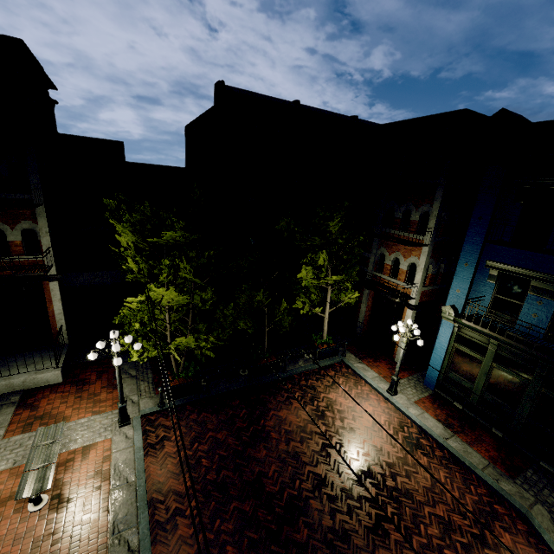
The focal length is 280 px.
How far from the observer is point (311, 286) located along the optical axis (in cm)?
1373

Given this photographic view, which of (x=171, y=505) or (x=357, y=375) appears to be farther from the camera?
(x=357, y=375)

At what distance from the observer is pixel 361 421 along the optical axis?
36.2 feet

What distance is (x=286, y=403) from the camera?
11.6 m

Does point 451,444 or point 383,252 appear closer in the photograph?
point 451,444

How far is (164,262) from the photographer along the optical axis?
8.59m

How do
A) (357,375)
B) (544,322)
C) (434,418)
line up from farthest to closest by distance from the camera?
(357,375)
(434,418)
(544,322)

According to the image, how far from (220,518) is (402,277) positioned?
40.8 feet

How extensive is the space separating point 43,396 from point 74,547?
625 centimetres

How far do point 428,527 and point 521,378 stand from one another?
6.16 metres

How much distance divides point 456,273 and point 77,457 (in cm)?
1518

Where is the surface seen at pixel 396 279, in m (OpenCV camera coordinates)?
(6.41, 0.12, 14.80)

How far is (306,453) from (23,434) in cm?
945

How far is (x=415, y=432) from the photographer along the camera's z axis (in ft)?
35.1

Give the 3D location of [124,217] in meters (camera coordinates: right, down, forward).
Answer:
(-4.91, -1.90, 8.90)

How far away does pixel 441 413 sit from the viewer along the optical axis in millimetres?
11609

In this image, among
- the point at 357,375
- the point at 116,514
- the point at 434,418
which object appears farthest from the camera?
the point at 357,375

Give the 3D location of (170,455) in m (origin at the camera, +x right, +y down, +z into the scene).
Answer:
(-3.45, 5.82, 9.02)

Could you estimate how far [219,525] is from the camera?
7.31m

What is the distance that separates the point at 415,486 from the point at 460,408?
4.90 m

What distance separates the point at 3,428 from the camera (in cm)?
930

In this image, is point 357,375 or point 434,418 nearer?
point 434,418

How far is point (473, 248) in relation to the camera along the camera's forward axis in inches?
432
